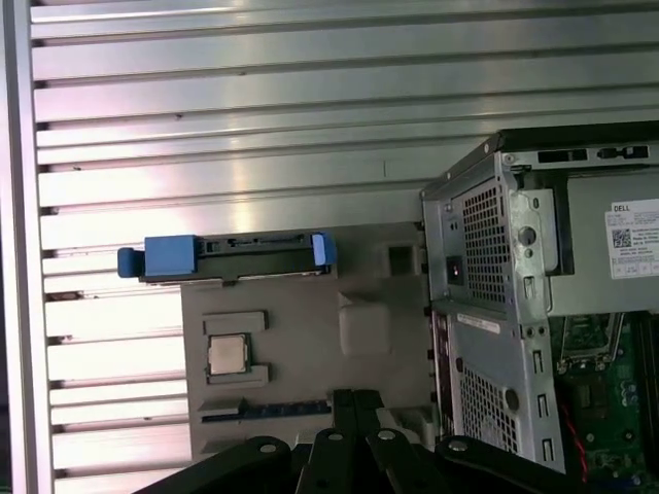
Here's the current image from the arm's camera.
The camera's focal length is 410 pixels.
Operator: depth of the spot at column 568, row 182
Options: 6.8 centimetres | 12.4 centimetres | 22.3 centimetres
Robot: 22.3 centimetres
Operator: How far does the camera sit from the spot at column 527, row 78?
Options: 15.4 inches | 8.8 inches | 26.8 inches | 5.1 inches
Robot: 15.4 inches
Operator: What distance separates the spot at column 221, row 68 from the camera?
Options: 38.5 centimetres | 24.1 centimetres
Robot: 38.5 centimetres
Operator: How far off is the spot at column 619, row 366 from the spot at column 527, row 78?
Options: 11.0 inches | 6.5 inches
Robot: 11.0 inches
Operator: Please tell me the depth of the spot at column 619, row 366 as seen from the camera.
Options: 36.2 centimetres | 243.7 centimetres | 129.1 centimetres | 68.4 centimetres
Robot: 36.2 centimetres
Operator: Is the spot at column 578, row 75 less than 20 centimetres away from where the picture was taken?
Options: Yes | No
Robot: No
